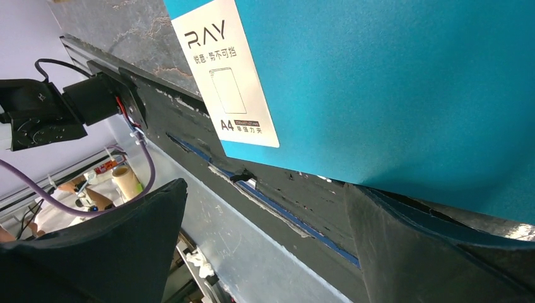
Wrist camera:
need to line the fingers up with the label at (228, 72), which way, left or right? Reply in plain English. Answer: Aligning the TCP with the label at (228, 72) requires a shift to the left.
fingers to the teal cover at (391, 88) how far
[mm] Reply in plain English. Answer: The straight-line distance between the gripper tips and the teal cover at (391, 88) is 81 millimeters.
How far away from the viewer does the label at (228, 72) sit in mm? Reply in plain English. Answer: The picture puts the label at (228, 72) at a depth of 153 millimeters.
